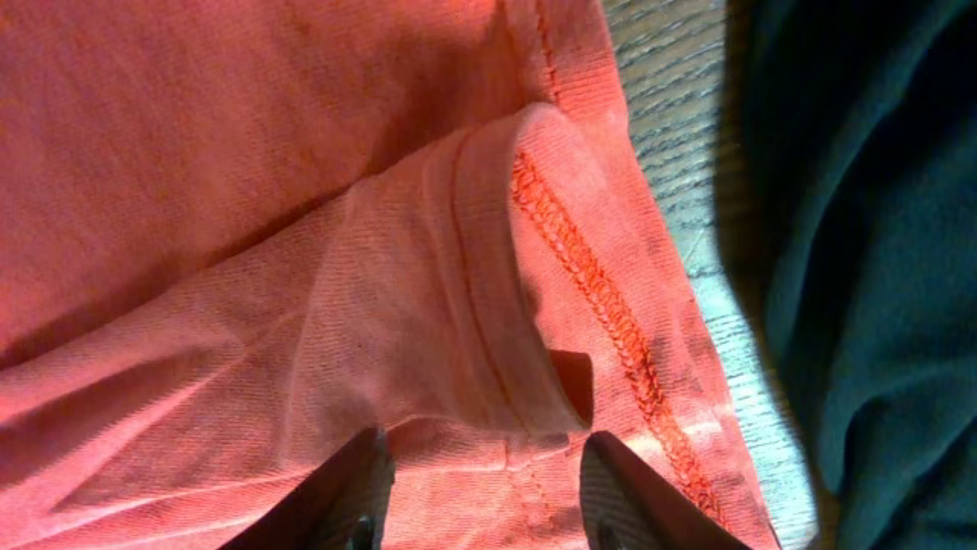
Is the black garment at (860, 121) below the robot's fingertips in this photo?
No

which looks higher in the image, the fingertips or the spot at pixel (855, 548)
The fingertips

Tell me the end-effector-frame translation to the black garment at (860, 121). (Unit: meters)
Right by 0.054m, up by 0.062m and forward by 0.002m

